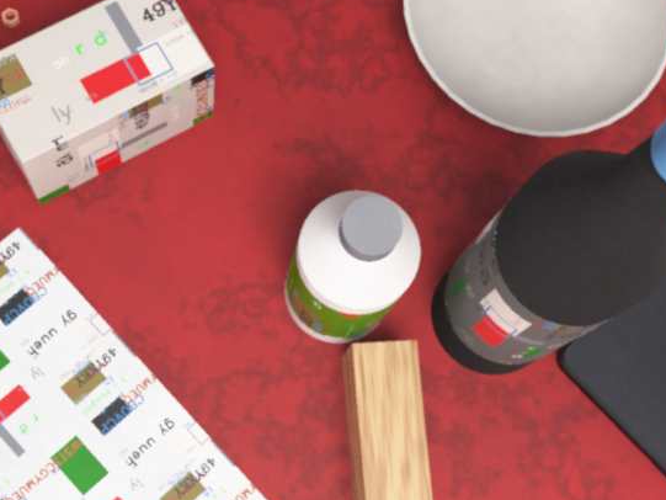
Taking depth into account, the bowl @ (539,20) and the point at (413,425) are 29.1 centimeters apart.
A string stretched from the box @ (97,88) to the block @ (387,436) would measure 25.0 centimeters.
The photo places the bottle @ (351,265) at a depth of 55.7 centimeters.
The block @ (387,436) is at a depth of 61.0 centimeters.
Along the camera's viewing axis, the box @ (97,88) is 61.3 centimeters out.
Of the bowl @ (539,20) and the point at (413,425), the one farther from the camera is the bowl @ (539,20).
The straight-line distance between the point at (33,99) and the bottle @ (351,265) is 20.1 centimeters.
